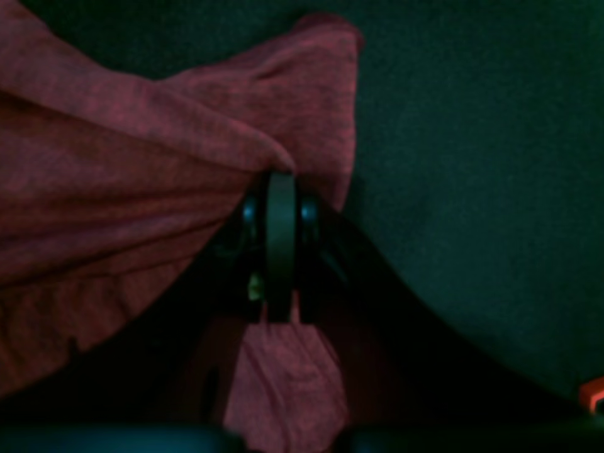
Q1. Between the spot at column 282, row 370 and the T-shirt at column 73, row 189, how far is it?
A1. around 10 cm

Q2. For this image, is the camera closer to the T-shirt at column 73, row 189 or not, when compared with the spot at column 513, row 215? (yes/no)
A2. yes

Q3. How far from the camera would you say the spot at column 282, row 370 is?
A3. around 14 cm

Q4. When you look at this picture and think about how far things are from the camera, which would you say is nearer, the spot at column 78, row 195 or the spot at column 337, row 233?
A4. the spot at column 337, row 233

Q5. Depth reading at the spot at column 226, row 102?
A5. around 11 cm

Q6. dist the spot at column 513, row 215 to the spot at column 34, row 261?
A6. around 18 cm

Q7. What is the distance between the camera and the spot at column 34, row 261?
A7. around 11 cm

